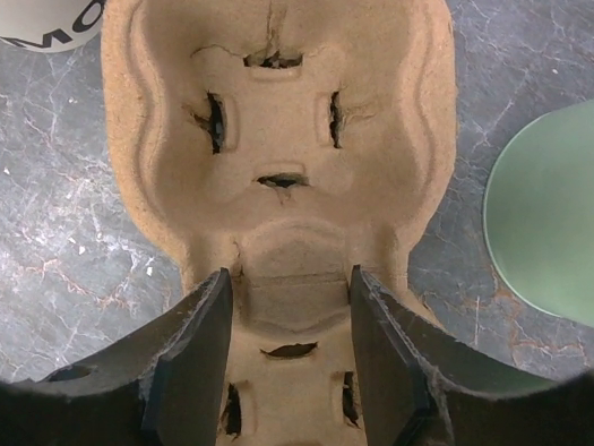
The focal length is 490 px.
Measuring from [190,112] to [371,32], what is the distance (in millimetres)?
66

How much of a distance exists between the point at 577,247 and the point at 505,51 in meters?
0.111

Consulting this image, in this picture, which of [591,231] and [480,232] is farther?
[480,232]

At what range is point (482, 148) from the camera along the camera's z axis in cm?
23.9

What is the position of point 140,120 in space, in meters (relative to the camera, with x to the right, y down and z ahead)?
(-0.045, -0.029, 0.140)

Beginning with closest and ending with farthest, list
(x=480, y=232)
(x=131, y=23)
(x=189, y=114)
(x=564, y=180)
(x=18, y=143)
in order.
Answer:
(x=131, y=23)
(x=189, y=114)
(x=564, y=180)
(x=18, y=143)
(x=480, y=232)

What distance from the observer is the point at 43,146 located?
8.50 inches

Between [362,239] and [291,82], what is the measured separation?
70 mm

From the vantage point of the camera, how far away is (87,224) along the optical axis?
21.9 centimetres

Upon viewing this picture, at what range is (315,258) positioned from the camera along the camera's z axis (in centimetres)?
14.9

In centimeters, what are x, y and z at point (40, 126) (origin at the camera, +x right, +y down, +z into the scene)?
(-11.4, -4.3, 21.6)

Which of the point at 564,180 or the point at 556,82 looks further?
the point at 556,82

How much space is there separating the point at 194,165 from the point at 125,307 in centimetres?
9.1

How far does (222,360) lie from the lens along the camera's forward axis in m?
0.120

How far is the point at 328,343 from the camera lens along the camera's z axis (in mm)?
190

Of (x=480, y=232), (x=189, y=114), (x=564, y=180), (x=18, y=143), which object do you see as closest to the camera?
(x=189, y=114)

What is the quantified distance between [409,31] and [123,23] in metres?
0.084

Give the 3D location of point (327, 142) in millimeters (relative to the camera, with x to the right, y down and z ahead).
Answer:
(12, -31, 188)

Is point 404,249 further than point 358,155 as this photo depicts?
No

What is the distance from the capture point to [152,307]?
22.4 centimetres

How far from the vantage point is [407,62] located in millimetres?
150

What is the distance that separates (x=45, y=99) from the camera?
0.707ft

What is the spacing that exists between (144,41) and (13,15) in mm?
55
